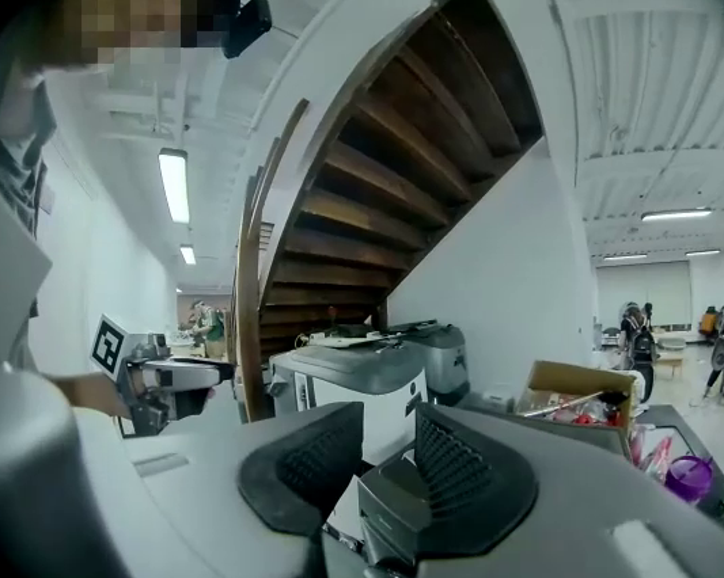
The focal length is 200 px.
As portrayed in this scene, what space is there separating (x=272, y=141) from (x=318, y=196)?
697mm

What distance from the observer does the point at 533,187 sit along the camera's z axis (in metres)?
1.123

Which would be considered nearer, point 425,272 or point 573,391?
point 573,391

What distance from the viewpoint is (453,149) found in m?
1.111

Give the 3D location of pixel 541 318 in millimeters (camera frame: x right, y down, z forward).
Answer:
(1228, 182, 1084)

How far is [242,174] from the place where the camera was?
1.746 meters

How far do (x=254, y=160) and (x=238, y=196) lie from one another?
77.7 cm

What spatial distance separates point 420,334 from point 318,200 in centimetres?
99.9

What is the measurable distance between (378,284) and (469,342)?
3.231 ft

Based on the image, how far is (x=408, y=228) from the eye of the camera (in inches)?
62.12

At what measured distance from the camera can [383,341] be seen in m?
0.856

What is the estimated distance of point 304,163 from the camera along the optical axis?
0.913 metres

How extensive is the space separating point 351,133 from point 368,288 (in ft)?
4.503

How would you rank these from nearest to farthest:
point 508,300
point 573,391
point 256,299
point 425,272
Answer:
1. point 573,391
2. point 508,300
3. point 256,299
4. point 425,272

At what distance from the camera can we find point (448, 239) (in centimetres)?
162.7

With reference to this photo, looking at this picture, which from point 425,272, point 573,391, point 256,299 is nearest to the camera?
point 573,391

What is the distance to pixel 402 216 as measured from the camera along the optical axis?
58.51 inches

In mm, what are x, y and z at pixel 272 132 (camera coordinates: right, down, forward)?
(-626, -1055, 1185)

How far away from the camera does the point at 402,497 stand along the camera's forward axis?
0.304 metres

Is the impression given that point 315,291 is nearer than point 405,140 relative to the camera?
No

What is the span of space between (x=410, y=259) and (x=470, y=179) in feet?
2.849

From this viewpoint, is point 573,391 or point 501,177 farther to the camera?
point 501,177

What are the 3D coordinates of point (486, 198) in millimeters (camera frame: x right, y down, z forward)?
(962, -740, 1381)
